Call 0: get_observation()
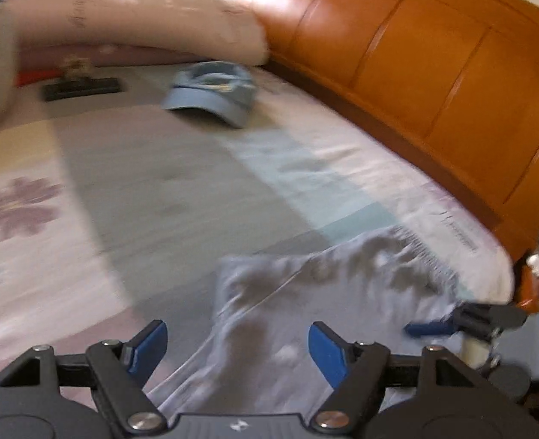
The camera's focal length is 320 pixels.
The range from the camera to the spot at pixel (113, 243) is 26.8 cm.
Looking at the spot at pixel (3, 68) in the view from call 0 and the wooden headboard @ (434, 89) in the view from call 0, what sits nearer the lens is the spot at pixel (3, 68) in the view from call 0.
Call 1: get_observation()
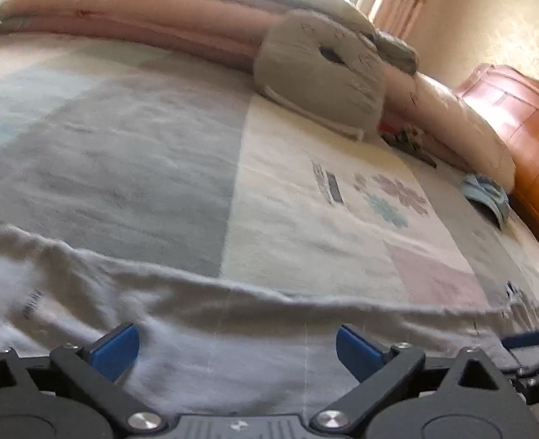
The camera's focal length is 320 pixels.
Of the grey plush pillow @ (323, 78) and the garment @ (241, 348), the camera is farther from the grey plush pillow.
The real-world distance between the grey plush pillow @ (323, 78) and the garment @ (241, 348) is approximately 59.7 cm.
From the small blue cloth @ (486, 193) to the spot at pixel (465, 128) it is 30.6 cm.
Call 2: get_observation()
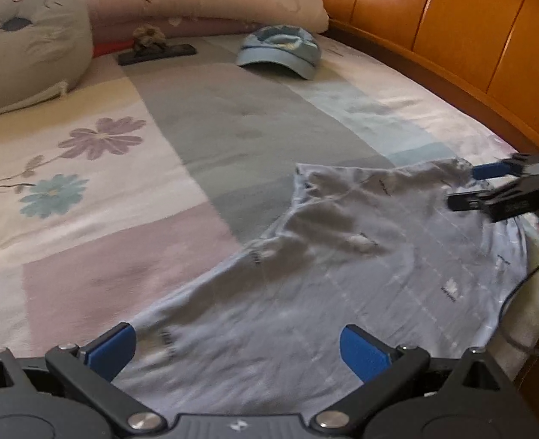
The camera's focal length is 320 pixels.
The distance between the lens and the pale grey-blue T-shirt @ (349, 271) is 24.2 cm.
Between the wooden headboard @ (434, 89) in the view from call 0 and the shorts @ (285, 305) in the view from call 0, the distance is 71.2 cm.
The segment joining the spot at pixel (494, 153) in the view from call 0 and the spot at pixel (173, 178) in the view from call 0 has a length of 70.6 cm.
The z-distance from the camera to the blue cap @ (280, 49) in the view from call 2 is 57.0 cm.
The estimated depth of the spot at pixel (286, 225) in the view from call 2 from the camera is 25.3 cm.
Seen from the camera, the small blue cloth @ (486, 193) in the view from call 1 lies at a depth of 68.5 cm.
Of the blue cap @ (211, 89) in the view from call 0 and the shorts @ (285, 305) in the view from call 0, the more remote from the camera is the blue cap.
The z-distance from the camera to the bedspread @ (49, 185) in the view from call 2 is 26.5 cm.
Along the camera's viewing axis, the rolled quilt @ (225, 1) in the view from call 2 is 68.3 cm out.
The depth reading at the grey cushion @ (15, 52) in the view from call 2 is 35.3 cm.
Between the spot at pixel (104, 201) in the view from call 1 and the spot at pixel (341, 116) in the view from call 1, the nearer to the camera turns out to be the spot at pixel (104, 201) in the view from call 1.
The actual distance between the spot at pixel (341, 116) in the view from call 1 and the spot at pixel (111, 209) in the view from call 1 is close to 51.9 cm.
